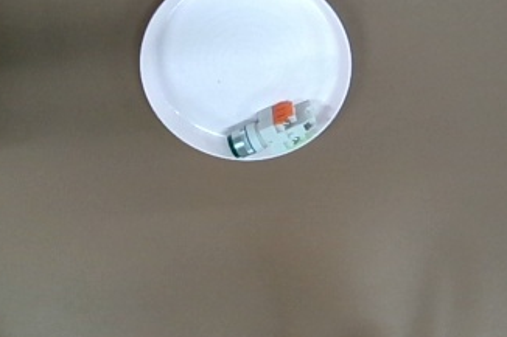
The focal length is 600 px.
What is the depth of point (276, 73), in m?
0.548
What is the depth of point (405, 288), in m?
0.699
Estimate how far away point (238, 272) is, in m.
0.670
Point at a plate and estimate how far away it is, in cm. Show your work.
Pixel: (243, 39)
Edge pixels: (140, 63), (350, 63)
Apparent span = 350 - 140 = 210 px
Physical span ≈ 18.4 cm
Depth = focal length * physical span / apparent span = 600 * 18.4 / 210 = 52.6 cm
